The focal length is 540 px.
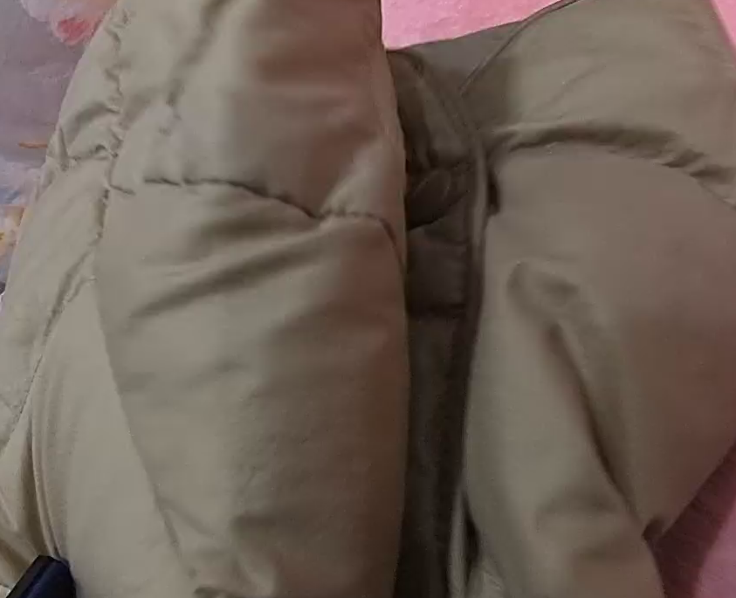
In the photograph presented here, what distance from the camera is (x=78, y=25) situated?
54.2 cm

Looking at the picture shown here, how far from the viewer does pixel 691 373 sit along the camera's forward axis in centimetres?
7.9

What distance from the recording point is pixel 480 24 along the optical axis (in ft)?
0.713

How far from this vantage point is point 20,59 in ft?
1.811

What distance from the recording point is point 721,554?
7.4 centimetres

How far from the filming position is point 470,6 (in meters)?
0.233

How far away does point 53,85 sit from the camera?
2.007ft

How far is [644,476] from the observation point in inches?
2.96
